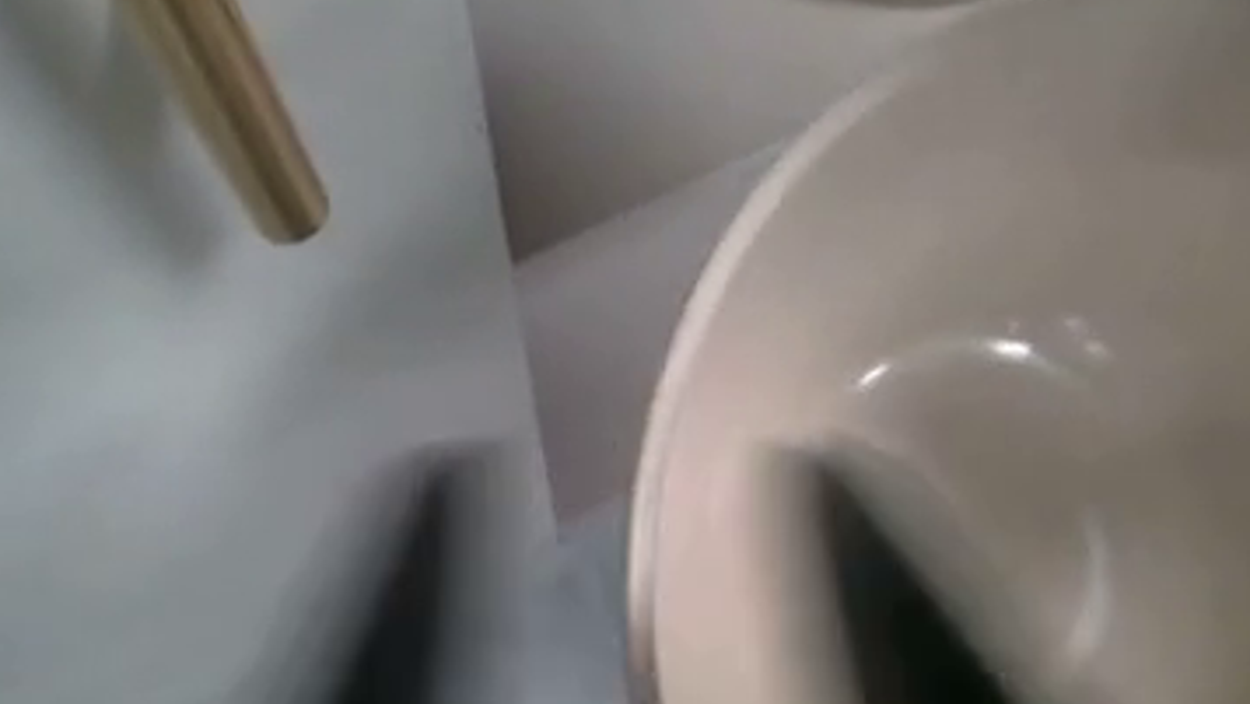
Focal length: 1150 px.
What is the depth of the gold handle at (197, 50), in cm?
13.0
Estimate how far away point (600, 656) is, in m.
0.667
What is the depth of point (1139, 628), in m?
0.152
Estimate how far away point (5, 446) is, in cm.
22.9
